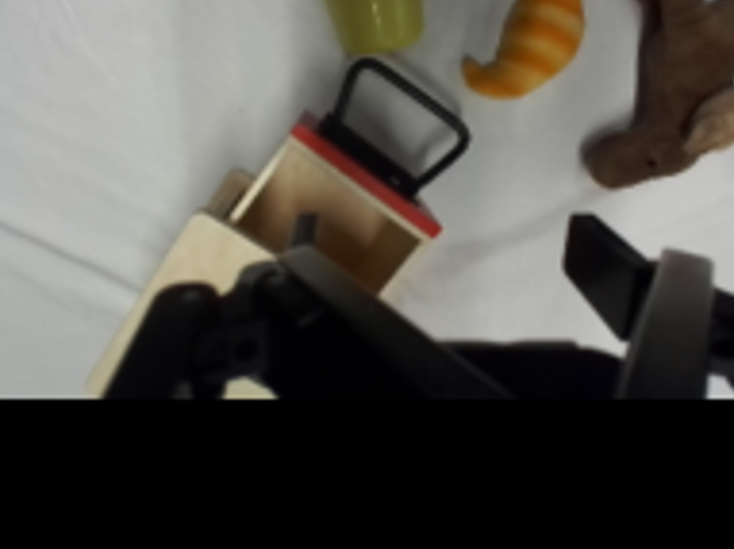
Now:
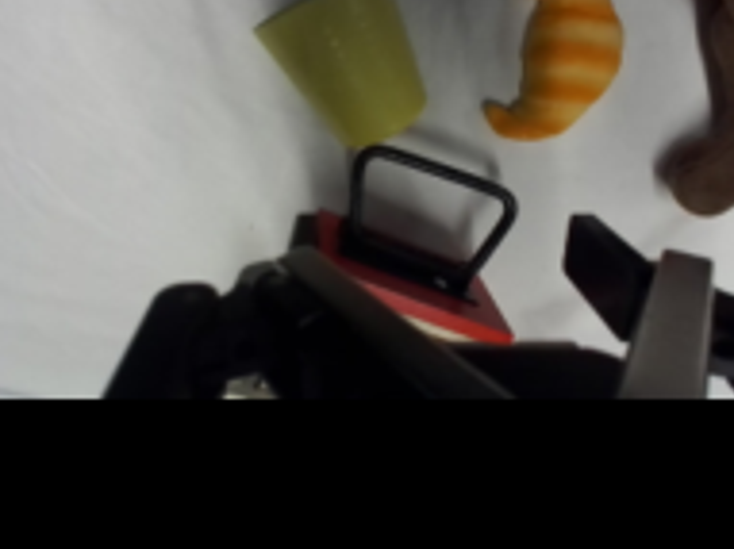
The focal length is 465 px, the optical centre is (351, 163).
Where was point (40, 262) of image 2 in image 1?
[44, 95]
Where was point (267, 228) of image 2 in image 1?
[255, 115]
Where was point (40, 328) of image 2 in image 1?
[24, 157]
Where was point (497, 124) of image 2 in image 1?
[469, 78]
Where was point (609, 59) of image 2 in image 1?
[569, 44]
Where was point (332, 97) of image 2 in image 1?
[351, 4]
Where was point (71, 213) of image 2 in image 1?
[87, 57]
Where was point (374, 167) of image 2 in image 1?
[362, 87]
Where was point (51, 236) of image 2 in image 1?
[63, 73]
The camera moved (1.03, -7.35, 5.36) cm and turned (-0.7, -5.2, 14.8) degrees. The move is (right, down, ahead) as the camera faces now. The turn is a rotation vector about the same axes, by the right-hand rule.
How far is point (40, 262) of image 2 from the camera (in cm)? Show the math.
In image 1: (44, 95)
Lens distortion: small
Without the rotation = (44, 95) rotated by (0.7, 5.2, -14.8) degrees = (93, 164)
Shift in y = 164 - 262 = -98 px
Pixels from centre = 164 - 163 = 1 px
Depth = (focal length × move down - pixels from centre × move ahead) / shift = (465 × (-7.35) - 1 × 5.36) / (-98) = (-3417.75 - 5.36) / (-98) = -3423.11 / (-98) = 34.9 cm
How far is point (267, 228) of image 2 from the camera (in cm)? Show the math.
In image 1: (255, 115)
Lens distortion: small
Without the rotation = (255, 115) rotated by (0.7, 5.2, -14.8) degrees = (288, 130)
Shift in y = 130 - 228 = -98 px
Pixels from centre = 130 - 163 = -33 px
Depth = (focal length × move down - pixels from centre × move ahead) / shift = (465 × (-7.35) - (-33) × 5.36) / (-98) = (-3417.75 - (-176.88)) / (-98) = -3240.87 / (-98) = 33.1 cm
